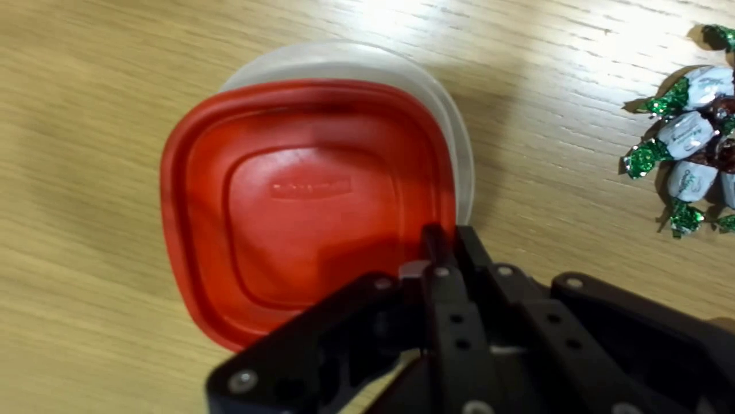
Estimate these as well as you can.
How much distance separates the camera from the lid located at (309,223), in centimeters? about 18.5 centimeters
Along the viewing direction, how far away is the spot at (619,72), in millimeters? about 222 millimeters
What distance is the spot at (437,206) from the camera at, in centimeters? about 17.0 centimeters
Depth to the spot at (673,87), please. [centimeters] about 21.7 centimeters
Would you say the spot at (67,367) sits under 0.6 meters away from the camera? yep
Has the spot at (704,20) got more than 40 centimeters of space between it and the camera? nope
